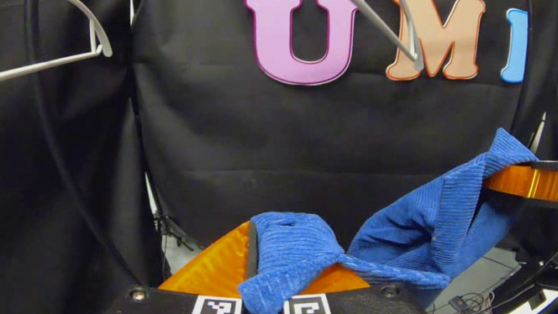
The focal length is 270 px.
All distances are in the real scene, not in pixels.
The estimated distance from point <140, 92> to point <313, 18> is 54 centimetres.
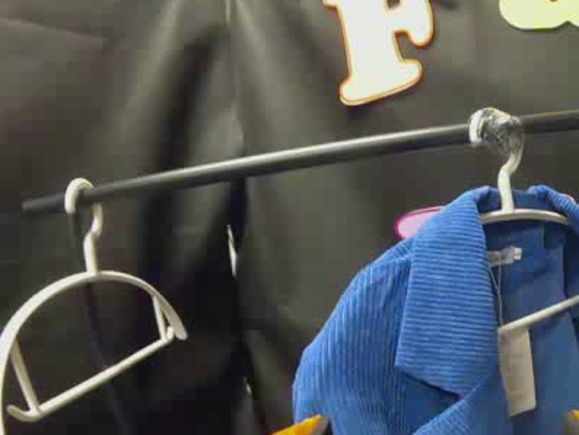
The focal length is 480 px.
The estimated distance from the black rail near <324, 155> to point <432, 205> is 46 centimetres.
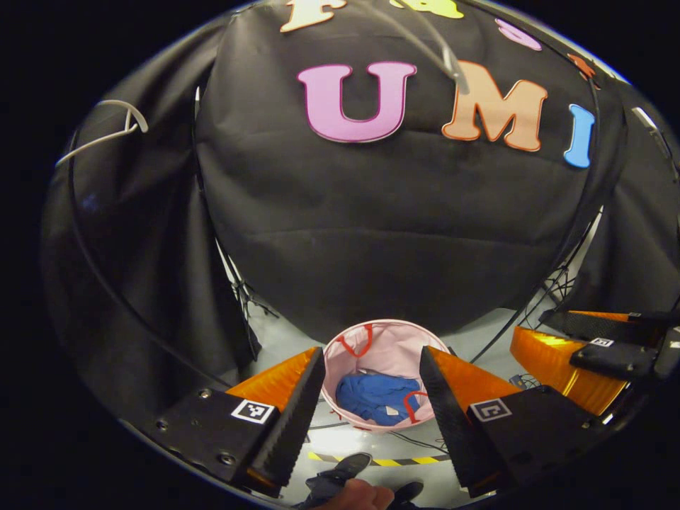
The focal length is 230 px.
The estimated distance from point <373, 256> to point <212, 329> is 67 centimetres.
